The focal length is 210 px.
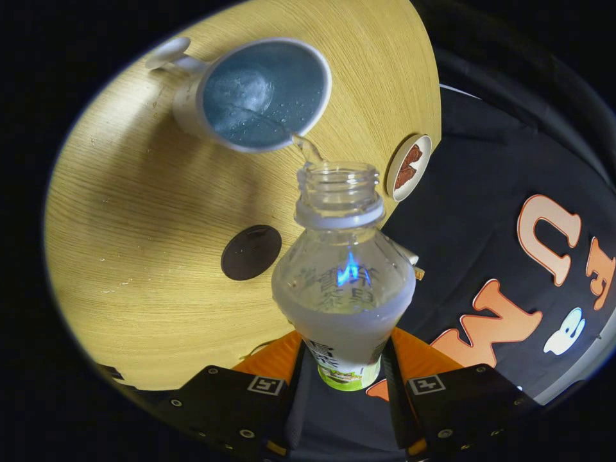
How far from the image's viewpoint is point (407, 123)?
34.9 centimetres

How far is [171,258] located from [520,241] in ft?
2.744

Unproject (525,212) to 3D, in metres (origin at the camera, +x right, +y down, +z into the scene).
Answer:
(0.708, -0.088, 0.410)

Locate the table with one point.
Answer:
[137, 212]

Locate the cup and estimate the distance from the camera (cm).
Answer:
(253, 92), 13.6 cm

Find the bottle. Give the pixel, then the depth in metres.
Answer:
(344, 282), 0.073 metres

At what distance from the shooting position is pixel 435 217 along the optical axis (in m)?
0.581

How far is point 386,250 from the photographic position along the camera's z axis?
79 millimetres

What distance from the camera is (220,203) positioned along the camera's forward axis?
0.710ft

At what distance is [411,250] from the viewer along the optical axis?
1.938ft

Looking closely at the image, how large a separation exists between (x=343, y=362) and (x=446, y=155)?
0.830 meters

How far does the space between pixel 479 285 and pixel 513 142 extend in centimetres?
70.5

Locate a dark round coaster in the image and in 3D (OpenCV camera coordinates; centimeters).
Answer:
(250,252), at (-8.4, 3.4, 29.5)

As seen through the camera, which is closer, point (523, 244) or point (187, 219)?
point (187, 219)

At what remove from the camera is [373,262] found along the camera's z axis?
7.5cm

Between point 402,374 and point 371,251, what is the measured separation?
0.230ft

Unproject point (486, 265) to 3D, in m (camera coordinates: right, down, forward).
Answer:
(0.521, 0.115, 0.451)

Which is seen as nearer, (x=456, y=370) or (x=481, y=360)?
(x=456, y=370)

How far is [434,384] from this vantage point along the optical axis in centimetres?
5.0

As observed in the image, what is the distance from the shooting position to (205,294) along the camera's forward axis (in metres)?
0.270

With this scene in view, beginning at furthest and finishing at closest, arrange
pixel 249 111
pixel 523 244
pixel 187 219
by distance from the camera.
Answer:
pixel 523 244
pixel 187 219
pixel 249 111
